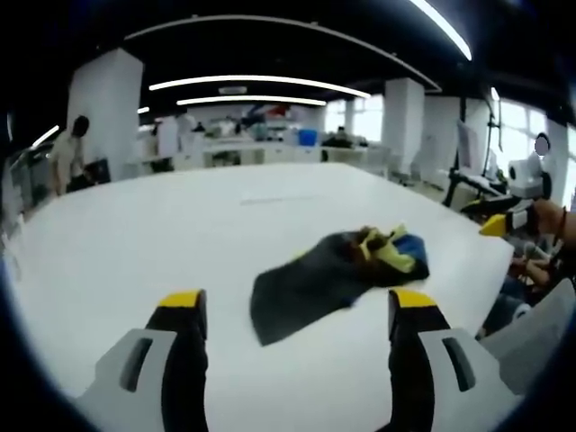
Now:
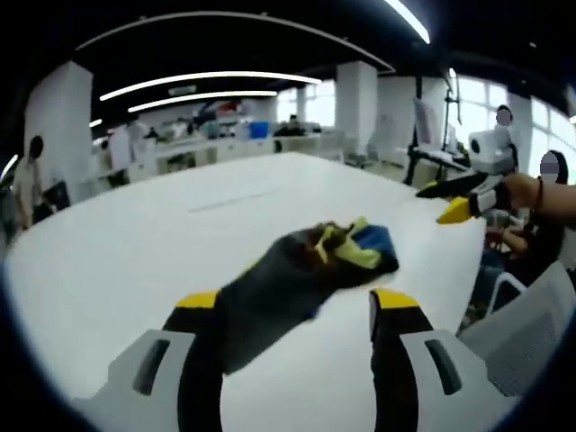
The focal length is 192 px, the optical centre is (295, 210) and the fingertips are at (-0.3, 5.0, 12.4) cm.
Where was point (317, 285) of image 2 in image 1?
[357, 279]
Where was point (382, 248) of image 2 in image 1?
[417, 256]
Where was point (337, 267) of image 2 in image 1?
[376, 267]
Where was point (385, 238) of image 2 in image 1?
[420, 247]
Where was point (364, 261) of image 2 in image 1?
[400, 265]
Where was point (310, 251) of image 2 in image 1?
[355, 248]
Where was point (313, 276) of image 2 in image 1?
[355, 271]
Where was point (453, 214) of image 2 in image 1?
[490, 229]
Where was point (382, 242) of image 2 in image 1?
[417, 250]
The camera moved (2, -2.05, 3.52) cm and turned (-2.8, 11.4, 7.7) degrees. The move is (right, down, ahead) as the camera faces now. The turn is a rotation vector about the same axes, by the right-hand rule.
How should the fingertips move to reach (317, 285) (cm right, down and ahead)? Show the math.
Match in image 1: (357, 279)
Lens distortion: small
Corrected for the turn = (357, 279) rotated by (2.8, -11.4, -7.7) degrees = (324, 260)
Parallax in y = 260 - 285 = -25 px
Pixels from centre = 260 - 210 = 50 px
Depth = (focal length × move down - pixels from centre × move ahead) / parallax = (192 × (-2.05) - 50 × 3.52) / (-25) = (-393.6 - 176) / (-25) = -569.6 / (-25) = 22.8 cm
Right of the camera ≈ 2.8 cm
Down from the camera ≈ 9.4 cm
From the fingertips = (right, down, depth) - fingertips = (2.8, 9.4, 22.8) - (-0.3, 5.0, 12.4) = (3.1, 4.4, 10.4) cm
Between the fingers? no
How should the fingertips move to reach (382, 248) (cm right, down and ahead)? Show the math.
Match in image 1: (417, 256)
Lens distortion: significant, but it mostly cancels in the depth
Corrected for the turn = (417, 256) rotated by (2.8, -11.4, -7.7) degrees = (372, 230)
Parallax in y = 230 - 248 = -18 px
Pixels from centre = 230 - 210 = 20 px
Depth = (focal length × move down - pixels from centre × move ahead) / parallax = (192 × (-2.05) - 20 × 3.52) / (-18) = (-393.6 - 70.4) / (-18) = -464 / (-18) = 25.8 cm
Right of the camera ≈ 12.9 cm
Down from the camera ≈ 5.6 cm
From the fingertips = (right, down, depth) - fingertips = (12.9, 5.6, 25.8) - (-0.3, 5.0, 12.4) = (13.2, 0.6, 13.4) cm
Between the fingers? no
